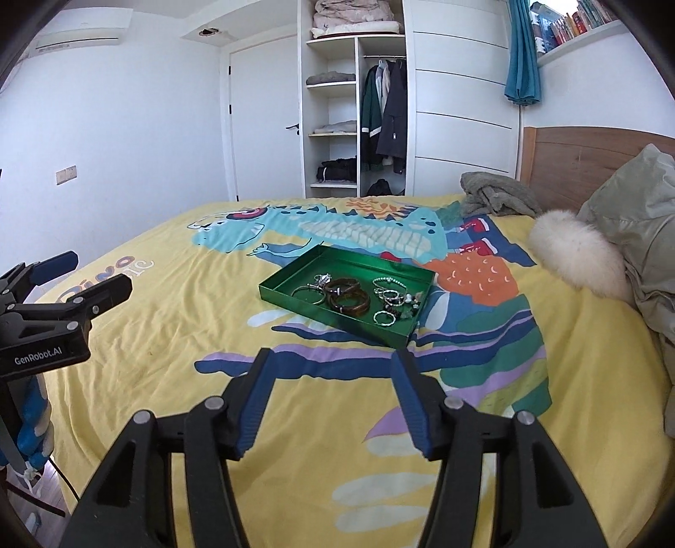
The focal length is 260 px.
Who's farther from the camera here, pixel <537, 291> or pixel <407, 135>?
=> pixel <407, 135>
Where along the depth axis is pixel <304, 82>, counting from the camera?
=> 1.38m
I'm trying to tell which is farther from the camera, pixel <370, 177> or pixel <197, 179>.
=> pixel <197, 179>
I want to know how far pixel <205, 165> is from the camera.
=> 2.16m
